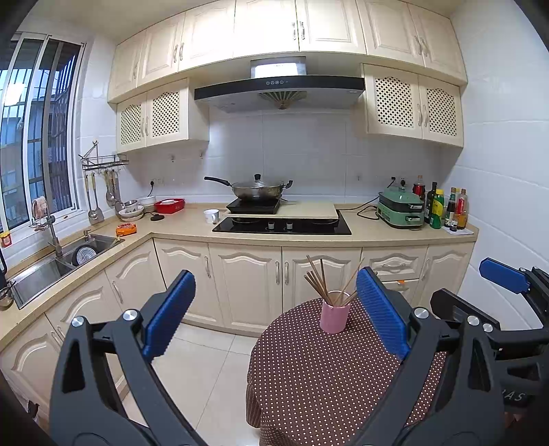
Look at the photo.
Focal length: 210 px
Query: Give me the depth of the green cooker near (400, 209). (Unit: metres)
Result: about 1.036 metres
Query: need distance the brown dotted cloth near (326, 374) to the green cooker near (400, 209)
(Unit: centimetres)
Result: about 95.4 centimetres
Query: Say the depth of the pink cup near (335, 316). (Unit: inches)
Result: about 20.1 inches
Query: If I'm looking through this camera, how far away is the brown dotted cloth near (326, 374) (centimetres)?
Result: about 39.0 centimetres
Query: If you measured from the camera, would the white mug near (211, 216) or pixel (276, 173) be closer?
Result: the white mug near (211, 216)
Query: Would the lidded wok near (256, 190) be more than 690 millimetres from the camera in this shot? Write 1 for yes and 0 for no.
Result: 1
